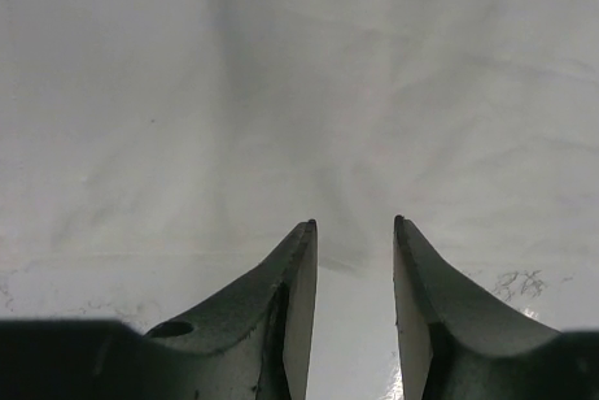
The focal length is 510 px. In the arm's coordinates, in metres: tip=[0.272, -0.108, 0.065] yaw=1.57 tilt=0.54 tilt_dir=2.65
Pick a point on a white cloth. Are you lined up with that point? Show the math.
White cloth: at (202, 52)
Going straight down, the gripper lands at: (315, 161)
Offset right in the picture ≈ -0.037 m
Offset up in the picture ≈ 0.045 m
Picture right, in the arm's axes = (cos(yaw), sin(yaw)) = (cos(1.57), sin(1.57)) = (0.001, 1.000)
Picture up, in the arm's axes = (-sin(yaw), cos(yaw)) = (-1.000, 0.001)
Move = offset right * picture right + offset up * picture up = -0.037 * (0.001, 1.000) + 0.045 * (-1.000, 0.001) = (-0.045, -0.037) m
New position = tip + move = (0.272, -0.108) + (-0.045, -0.037) = (0.227, -0.145) m
Distance to move = sqrt((-0.045)^2 + (-0.037)^2) = 0.058 m
Lined up (within 0.02 m)? 0.058 >= 0.02, so no
